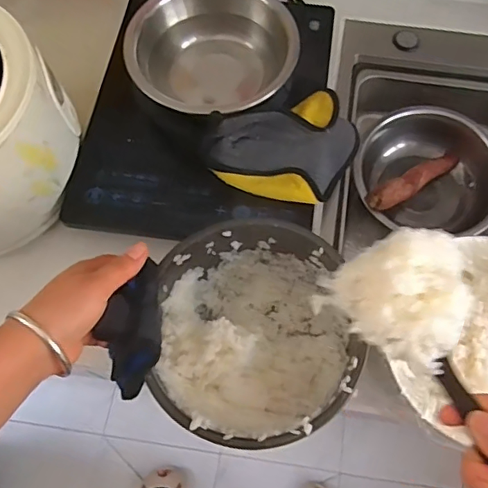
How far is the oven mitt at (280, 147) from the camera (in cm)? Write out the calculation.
Edges: (201, 146), (358, 146)
Real span ≈ 18.2 cm
Span in the image = 358 - 201 = 157 px
Focal length ≈ 500 px
Depth = focal length · real span / span in the image = 500 · 18.2 / 157 = 58.0 cm
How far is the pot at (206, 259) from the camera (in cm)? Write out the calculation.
Edges: (256, 219), (256, 450)
Real span ≈ 22.8 cm
Span in the image = 450 - 219 = 231 px
Depth = focal length · real span / span in the image = 500 · 22.8 / 231 = 49.4 cm
